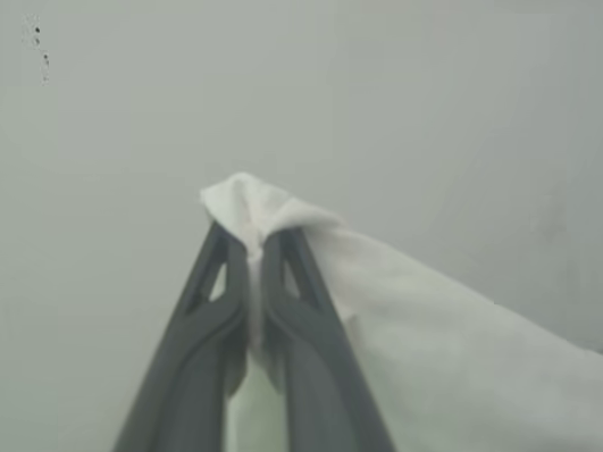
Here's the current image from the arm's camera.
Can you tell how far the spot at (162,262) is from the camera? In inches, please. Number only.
22.4
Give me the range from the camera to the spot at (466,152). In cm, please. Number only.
72.3
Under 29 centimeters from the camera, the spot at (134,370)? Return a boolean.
False
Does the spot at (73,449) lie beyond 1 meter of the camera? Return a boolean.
False
